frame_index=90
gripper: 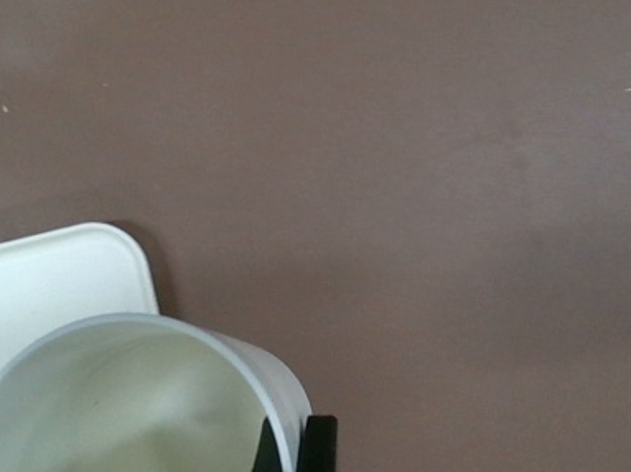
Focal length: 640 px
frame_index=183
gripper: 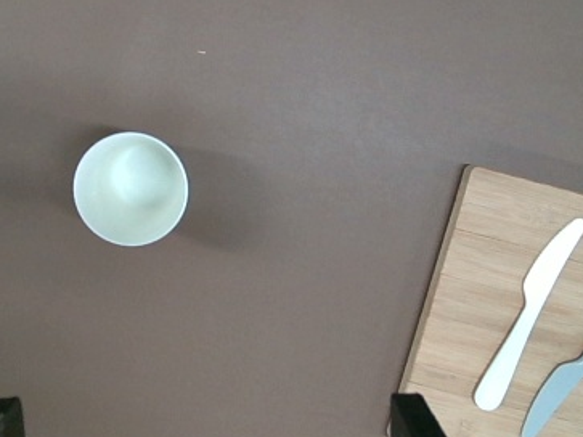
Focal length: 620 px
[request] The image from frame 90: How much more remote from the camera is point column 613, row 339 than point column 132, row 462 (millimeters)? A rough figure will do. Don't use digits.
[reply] One hundred sixty-nine millimetres.
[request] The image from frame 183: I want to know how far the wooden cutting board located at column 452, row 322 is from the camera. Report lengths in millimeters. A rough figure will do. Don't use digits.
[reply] Five hundred eighteen millimetres.
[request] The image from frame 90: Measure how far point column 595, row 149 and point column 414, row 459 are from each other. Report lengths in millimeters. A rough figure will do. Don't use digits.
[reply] Two hundred sixteen millimetres.
